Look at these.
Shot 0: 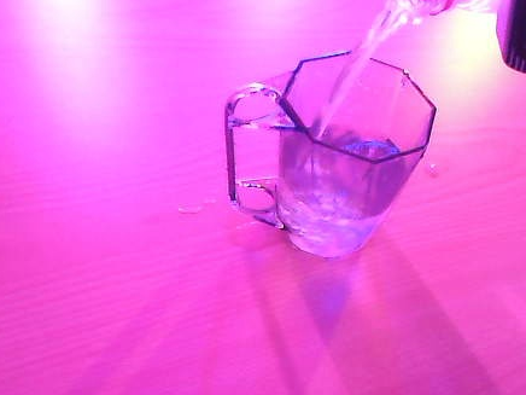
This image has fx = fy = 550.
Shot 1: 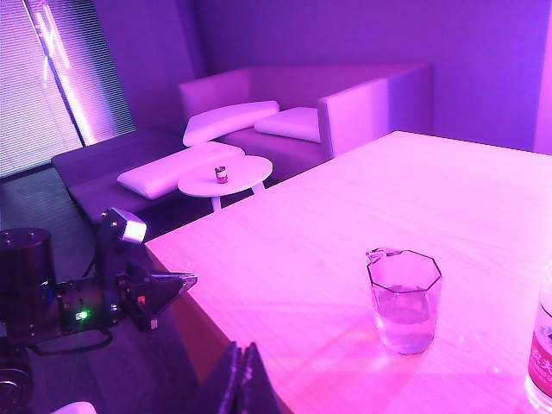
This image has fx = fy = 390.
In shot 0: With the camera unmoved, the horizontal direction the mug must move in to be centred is left.
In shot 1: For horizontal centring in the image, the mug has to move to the left.
